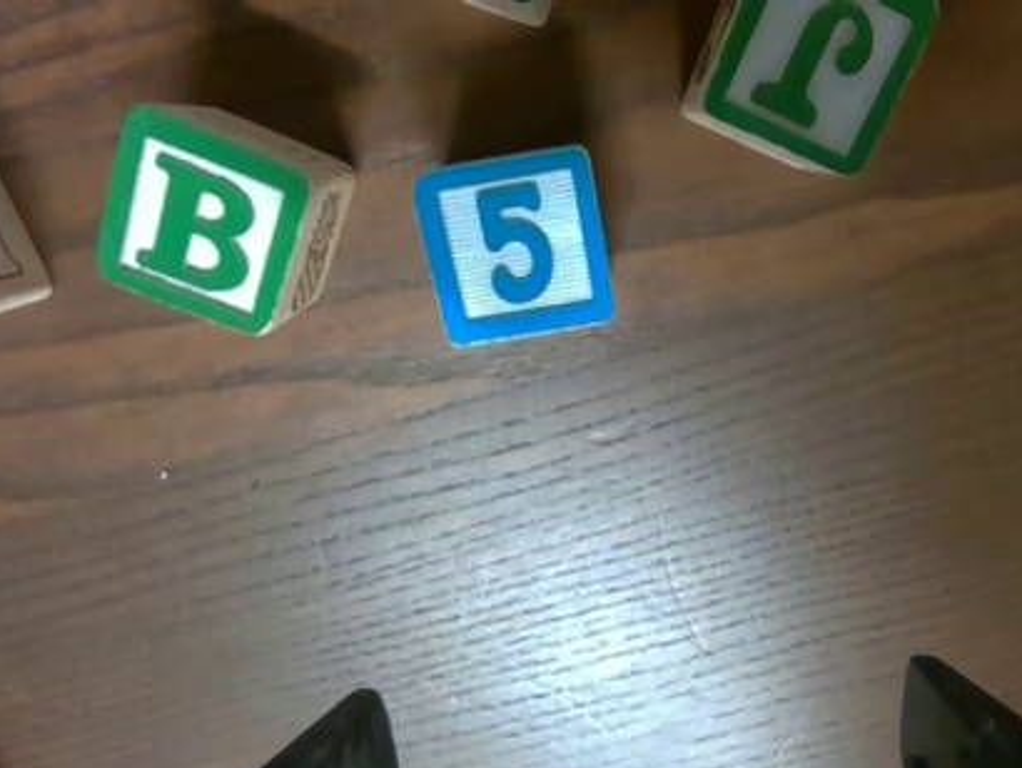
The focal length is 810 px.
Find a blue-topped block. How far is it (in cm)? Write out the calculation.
Pixel: (512, 215)
Endpoints: (500, 160), (529, 335)
Size in pixels = √((529 - 500)² + (335 - 160)²) = 177 px
Actual size ≈ 2.9 cm
Depth = focal length × actual size / size in pixels = 810 × 2.9 / 177 = 13.3 cm
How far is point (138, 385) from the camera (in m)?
0.17
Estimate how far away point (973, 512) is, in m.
0.20
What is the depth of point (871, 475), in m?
0.19
